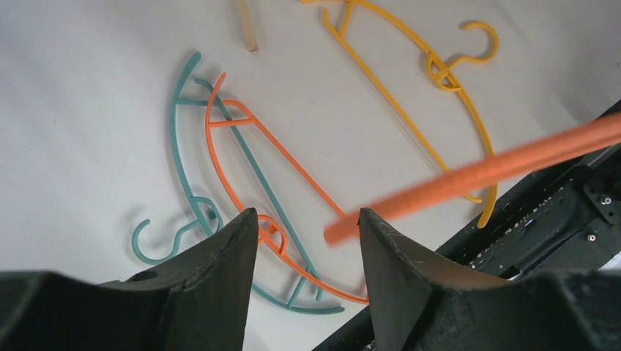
Query: How far does the spot at pixel (318, 184) lie from the point of view of this shot (millimetres)? A rough figure will do.
Result: 423 mm.
Query: What's the range from the camera to the spot at pixel (328, 184) (millimetres)? A rough figure will do.
Result: 424 mm.
Query: Distance of the spot at pixel (12, 186) from the lens (millimetres)? A rough figure will do.
Result: 411 mm.
Query: what is distance of the spot at pixel (346, 28) to the camera
Measure in millimetres. A rough figure will do.
Result: 431 mm.
Query: Give the depth of the spot at pixel (283, 205) relative to the camera. Measure in millimetres. A rough figure will do.
Result: 421 mm.
Query: I'd like to know the distance between the spot at pixel (86, 61) and the spot at pixel (12, 186). Measure in millimetres. A rough figure will do.
Result: 193 mm.
Query: How far is the spot at pixel (456, 137) to the spot at pixel (318, 184) (millimetres)? A rough figure will do.
Result: 201 mm.
